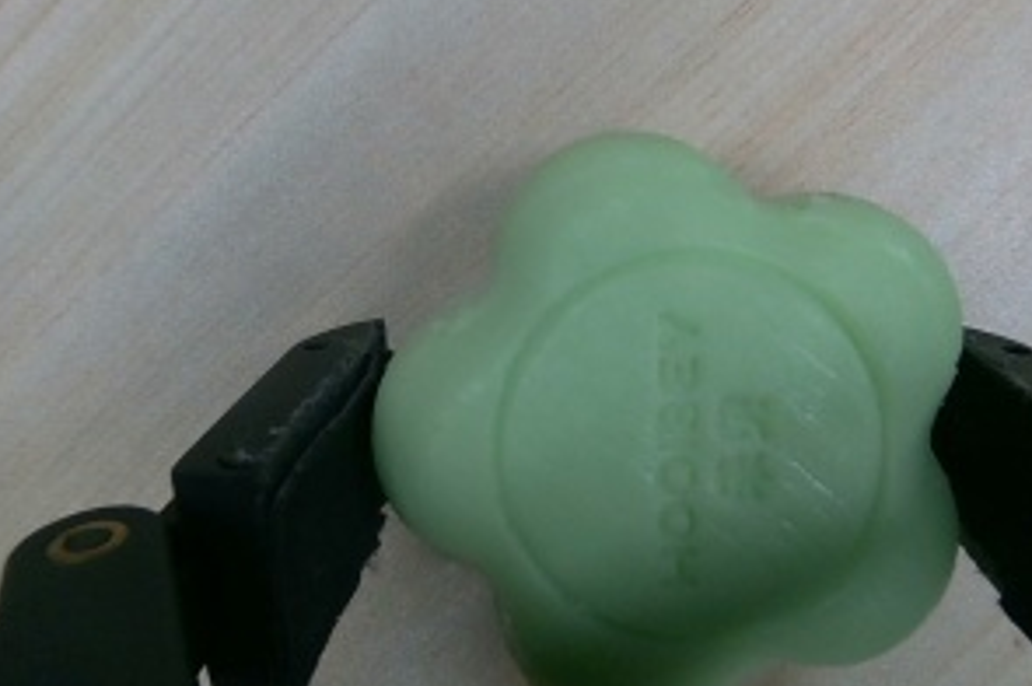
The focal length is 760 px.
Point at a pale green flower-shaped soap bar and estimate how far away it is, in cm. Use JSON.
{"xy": [655, 414], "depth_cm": 6.8}
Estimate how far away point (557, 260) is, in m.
0.068
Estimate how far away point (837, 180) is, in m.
0.109
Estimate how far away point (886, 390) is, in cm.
6.9
